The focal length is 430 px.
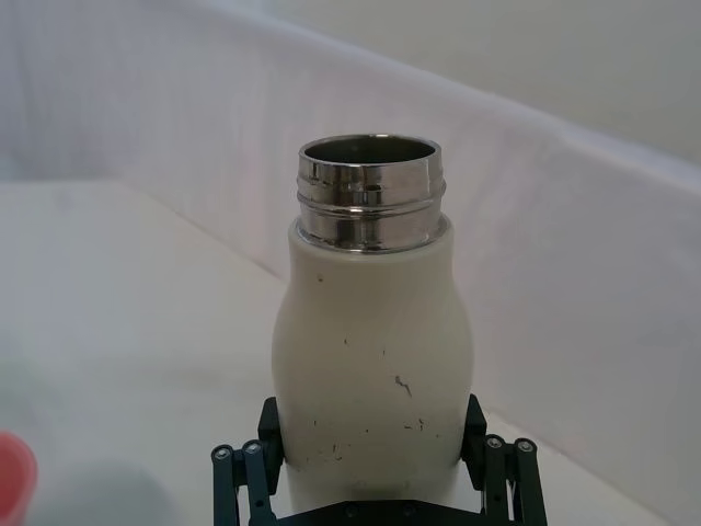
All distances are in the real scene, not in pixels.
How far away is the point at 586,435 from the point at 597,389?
0.179 feet

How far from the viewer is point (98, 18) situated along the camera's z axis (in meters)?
0.61

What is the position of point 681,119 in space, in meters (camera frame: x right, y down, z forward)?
(0.277, -0.127, 0.361)

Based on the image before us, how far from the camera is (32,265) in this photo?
1.473 feet

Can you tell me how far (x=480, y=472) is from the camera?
145 mm

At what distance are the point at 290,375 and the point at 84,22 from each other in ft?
2.42

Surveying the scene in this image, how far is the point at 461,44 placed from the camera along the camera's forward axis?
1.416ft

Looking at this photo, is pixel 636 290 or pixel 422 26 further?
pixel 422 26

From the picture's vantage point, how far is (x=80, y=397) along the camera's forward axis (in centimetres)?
32.8

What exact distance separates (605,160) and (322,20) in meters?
0.34

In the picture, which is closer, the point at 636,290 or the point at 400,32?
the point at 636,290

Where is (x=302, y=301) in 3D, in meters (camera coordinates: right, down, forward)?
(-0.015, 0.009, 0.123)

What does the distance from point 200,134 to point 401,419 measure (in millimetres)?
551

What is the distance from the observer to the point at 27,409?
0.30m

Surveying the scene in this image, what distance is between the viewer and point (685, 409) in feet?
1.24

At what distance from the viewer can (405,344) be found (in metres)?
0.12

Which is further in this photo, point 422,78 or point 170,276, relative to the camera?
point 170,276

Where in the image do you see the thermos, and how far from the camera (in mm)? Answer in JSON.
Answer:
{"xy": [372, 341], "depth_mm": 118}
